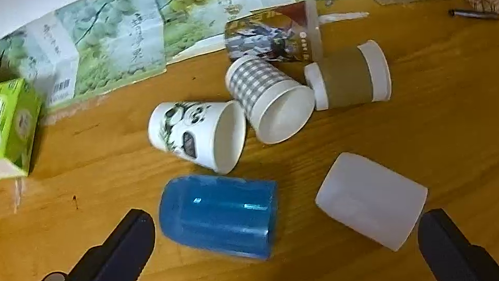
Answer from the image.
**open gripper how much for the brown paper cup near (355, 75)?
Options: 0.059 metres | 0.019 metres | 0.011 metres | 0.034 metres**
0.059 metres

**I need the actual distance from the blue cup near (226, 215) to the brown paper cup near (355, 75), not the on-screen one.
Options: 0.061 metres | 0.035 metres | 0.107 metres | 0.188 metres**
0.188 metres

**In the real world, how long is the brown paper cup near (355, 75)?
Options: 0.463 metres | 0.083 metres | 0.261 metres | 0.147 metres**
0.083 metres

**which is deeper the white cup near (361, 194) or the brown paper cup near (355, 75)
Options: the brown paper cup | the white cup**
the brown paper cup

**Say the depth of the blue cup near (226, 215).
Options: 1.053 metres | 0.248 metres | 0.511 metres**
0.248 metres

